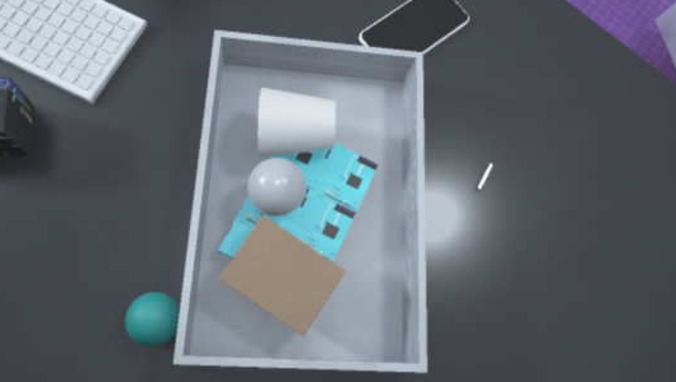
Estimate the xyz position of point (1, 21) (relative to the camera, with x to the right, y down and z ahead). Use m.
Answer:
(-0.420, -0.213, 0.713)

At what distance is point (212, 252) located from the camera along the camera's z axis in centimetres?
69.2

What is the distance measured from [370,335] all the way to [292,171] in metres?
0.218

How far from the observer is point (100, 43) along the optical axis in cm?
72.4

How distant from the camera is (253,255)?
2.041 ft

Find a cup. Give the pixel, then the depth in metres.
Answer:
(293,122), 0.650 metres

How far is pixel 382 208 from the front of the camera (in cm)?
73.6

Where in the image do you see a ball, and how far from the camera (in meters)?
[152,318], 0.613 meters

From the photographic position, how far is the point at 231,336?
67.1 cm

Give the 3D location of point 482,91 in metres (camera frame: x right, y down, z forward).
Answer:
(0.205, -0.141, 0.805)

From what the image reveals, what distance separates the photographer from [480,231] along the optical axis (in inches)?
29.54

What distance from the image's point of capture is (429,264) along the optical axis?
729 mm

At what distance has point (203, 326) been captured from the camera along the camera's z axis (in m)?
0.670
